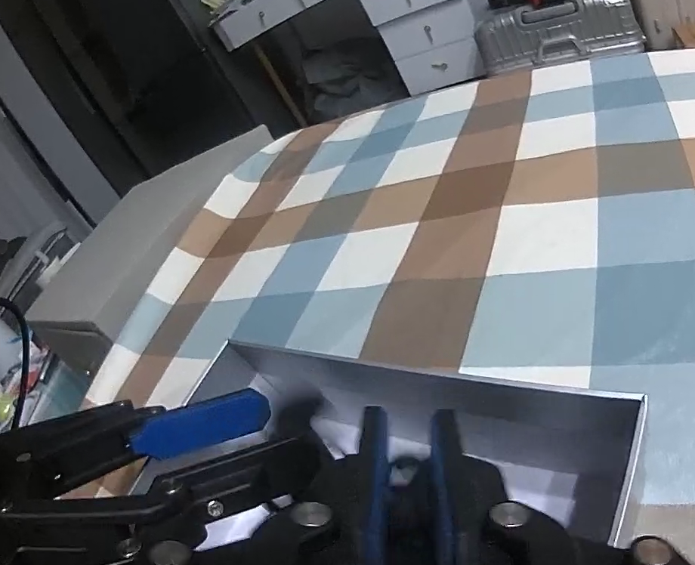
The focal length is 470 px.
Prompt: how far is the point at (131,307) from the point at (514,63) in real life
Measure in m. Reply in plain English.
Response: As the crow flies, the point at (514,63) to the point at (131,307) is 1.192 metres.

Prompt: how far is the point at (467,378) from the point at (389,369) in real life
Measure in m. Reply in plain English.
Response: As the crow flies, the point at (389,369) to the point at (467,378) is 0.029 metres.

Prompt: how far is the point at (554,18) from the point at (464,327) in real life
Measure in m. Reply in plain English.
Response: As the crow flies, the point at (464,327) to the point at (554,18) is 1.185 metres.

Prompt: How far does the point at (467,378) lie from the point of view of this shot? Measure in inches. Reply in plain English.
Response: Seen from the camera, the point at (467,378) lies at a depth of 5.3 inches.

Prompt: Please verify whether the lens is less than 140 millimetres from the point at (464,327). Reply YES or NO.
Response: NO

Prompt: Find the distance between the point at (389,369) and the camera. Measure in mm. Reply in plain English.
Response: Measured from the camera, the point at (389,369) is 155 millimetres away.

